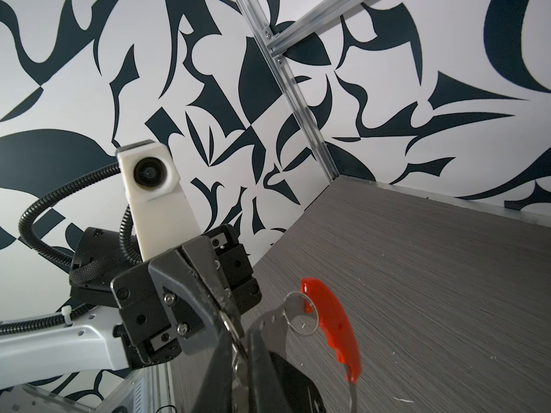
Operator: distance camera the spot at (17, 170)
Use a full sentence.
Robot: Relative to the camera, the spot at (17, 170) sits at a depth of 16.1 inches.
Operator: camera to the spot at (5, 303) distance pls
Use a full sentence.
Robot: In camera coordinates, the spot at (5, 303) has a depth of 17.6 inches.
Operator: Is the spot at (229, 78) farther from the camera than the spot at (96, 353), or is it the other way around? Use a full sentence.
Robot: From the camera's viewpoint, the farther of the spot at (229, 78) and the spot at (96, 353) is the spot at (229, 78).
